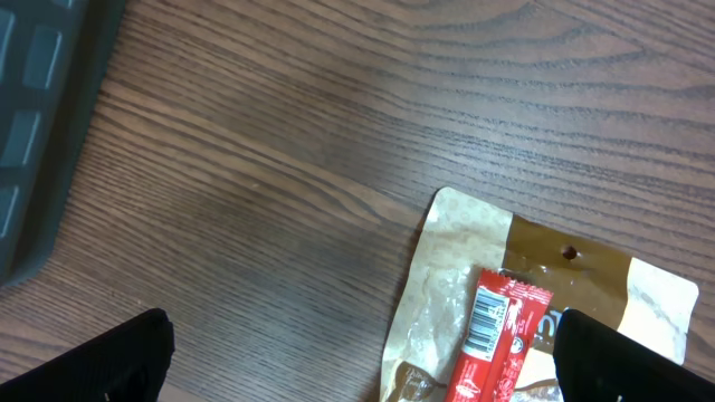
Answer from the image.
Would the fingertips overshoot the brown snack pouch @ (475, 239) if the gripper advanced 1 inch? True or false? False.
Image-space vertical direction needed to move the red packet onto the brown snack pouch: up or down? Up.
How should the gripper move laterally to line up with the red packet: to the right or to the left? Right.
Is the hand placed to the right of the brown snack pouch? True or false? False.
